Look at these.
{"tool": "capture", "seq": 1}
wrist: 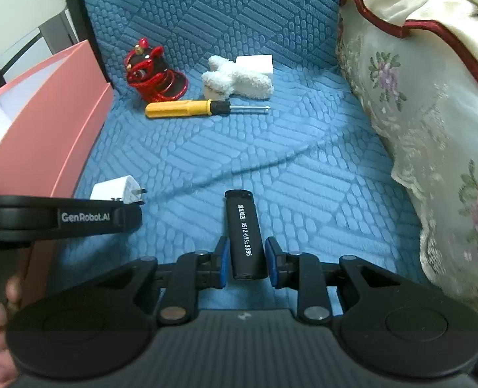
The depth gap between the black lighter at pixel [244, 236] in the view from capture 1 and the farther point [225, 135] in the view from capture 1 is twelve centimetres.
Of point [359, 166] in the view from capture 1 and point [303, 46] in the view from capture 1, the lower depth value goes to point [359, 166] in the view from capture 1.
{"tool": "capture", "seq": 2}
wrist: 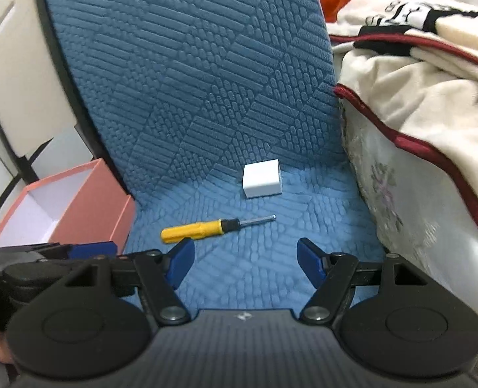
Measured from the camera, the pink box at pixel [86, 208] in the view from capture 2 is thirty centimetres away.
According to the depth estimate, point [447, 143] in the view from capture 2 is eleven centimetres from the camera.
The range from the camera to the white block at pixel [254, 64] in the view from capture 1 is thirty centimetres.
